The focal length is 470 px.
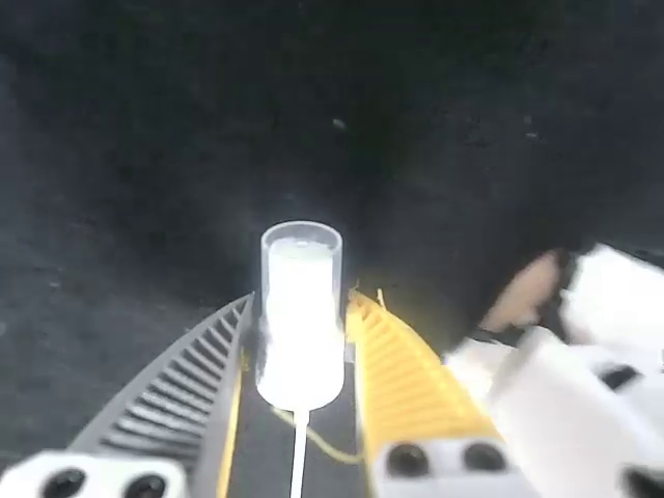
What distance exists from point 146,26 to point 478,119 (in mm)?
87

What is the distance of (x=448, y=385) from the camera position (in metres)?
0.10

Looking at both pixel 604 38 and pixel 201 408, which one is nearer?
pixel 201 408

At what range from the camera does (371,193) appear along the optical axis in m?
0.14

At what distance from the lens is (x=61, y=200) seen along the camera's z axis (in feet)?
0.38

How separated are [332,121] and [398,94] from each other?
1.9 cm

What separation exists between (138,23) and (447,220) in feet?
0.33

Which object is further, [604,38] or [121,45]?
[604,38]

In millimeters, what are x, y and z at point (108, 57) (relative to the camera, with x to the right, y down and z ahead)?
(-46, -40, 103)

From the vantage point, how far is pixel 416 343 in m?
0.12

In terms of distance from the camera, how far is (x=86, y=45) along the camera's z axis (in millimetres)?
101

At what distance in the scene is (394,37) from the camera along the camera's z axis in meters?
0.11

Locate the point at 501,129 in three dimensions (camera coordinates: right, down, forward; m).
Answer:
(0.051, -0.032, 0.135)

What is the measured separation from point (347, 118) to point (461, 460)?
84 millimetres

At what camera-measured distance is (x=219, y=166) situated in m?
0.12

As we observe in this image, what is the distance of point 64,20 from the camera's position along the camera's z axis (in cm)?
9.7

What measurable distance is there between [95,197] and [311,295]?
60mm

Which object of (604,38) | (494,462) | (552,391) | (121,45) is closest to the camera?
(494,462)

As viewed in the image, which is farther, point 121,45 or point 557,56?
point 557,56

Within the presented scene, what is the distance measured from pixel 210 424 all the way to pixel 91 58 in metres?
0.08

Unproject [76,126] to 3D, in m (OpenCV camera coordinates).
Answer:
(-0.056, -0.027, 0.109)

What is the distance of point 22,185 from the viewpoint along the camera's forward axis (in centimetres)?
11.2

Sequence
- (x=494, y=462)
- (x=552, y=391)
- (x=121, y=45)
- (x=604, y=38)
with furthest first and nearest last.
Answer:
(x=552, y=391), (x=604, y=38), (x=121, y=45), (x=494, y=462)
